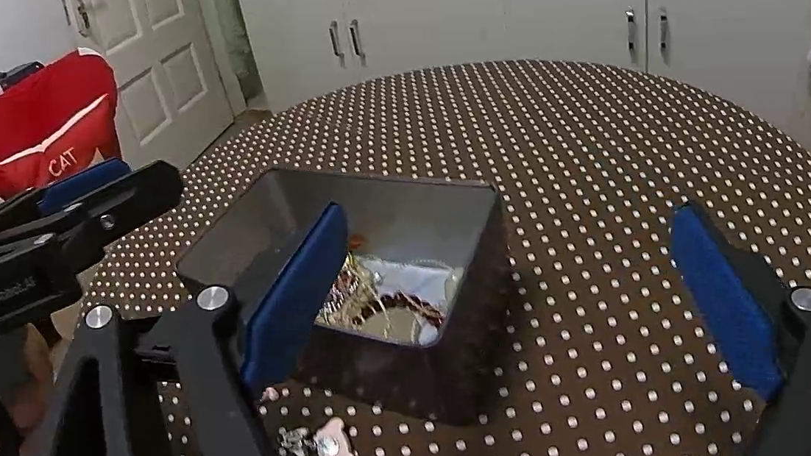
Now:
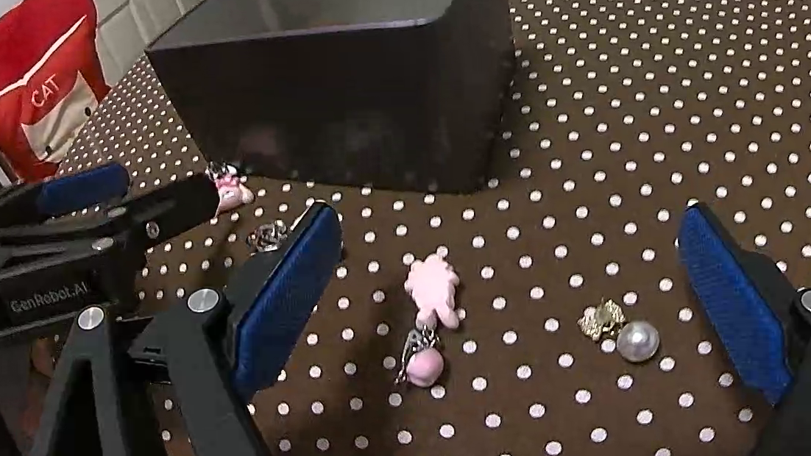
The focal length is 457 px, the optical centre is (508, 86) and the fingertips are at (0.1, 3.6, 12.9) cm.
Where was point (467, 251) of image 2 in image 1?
out of view
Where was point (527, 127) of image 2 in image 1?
[516, 366]
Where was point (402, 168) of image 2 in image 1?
[408, 393]
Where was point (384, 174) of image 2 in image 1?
[393, 396]
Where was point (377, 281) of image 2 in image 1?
out of view
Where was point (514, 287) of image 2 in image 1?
out of view
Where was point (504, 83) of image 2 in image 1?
[501, 312]
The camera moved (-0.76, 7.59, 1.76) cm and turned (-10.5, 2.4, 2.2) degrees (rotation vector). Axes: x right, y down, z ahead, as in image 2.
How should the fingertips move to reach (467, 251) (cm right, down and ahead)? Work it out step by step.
In image 1: out of view, so can't triangulate
Depth ≈ 13.7 cm
Right of the camera ≈ -1.3 cm
Down from the camera ≈ 5.2 cm
Offset = (right, down, depth) - fingertips = (-1.3, 5.2, 13.7) - (0.1, 3.6, 12.9) = (-1.4, 1.6, 0.8) cm
Would closing now pinch that exact spot? maybe
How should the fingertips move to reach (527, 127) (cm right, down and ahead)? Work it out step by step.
In image 1: (516, 366)
Lens distortion: too large to triangulate
Depth ≈ 18.2 cm
Right of the camera = (x - centre x) * depth / focal length = (527 - 508) * 18.2 / 457 = 0.8 cm
Down from the camera = (y - centre y) * depth / focal length = (127 - 86) * 18.2 / 457 = 1.6 cm
Offset = (right, down, depth) - fingertips = (0.8, 1.6, 18.2) - (0.1, 3.6, 12.9) = (0.7, -2.0, 5.3) cm
Would closing now pinch that exact spot? no
